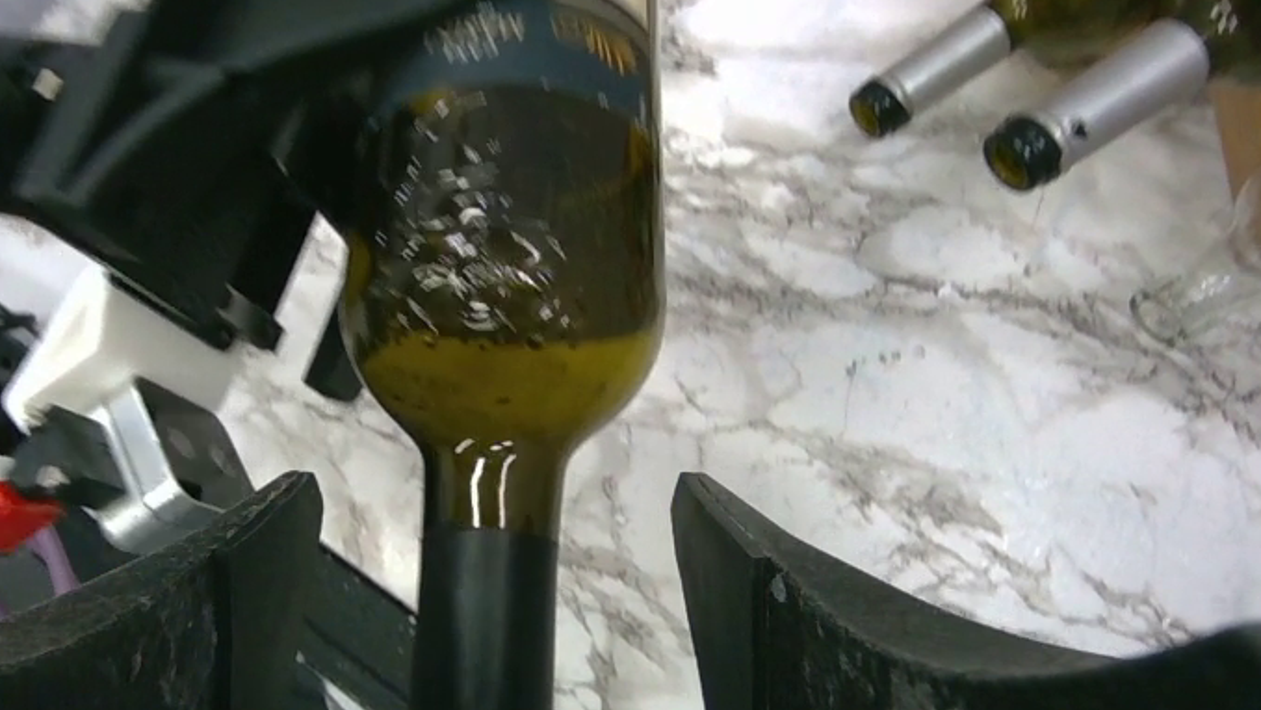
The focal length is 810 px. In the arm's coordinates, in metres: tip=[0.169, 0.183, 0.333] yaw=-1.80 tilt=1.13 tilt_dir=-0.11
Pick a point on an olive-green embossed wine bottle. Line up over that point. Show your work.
Olive-green embossed wine bottle: at (504, 289)
Spot straight below the gripper: (511, 492)
Error right in the picture ≈ 0.002 m
Error up in the picture ≈ 0.037 m
Picture right, in the arm's axes = (cos(yaw), sin(yaw)) = (cos(-1.80), sin(-1.80)) = (-0.227, -0.974)
Picture up, in the arm's axes = (-sin(yaw), cos(yaw)) = (0.974, -0.227)
Move = error right * picture right + error up * picture up = 0.002 * (-0.227, -0.974) + 0.037 * (0.974, -0.227) = (0.036, -0.010) m
New position = tip + move = (0.169, 0.183) + (0.036, -0.010) = (0.205, 0.173) m
Length of the move = sqrt(0.036^2 + (-0.010)^2) = 0.037 m
Lined up to begin with (within 0.02 m)? 0.037 >= 0.02, so no
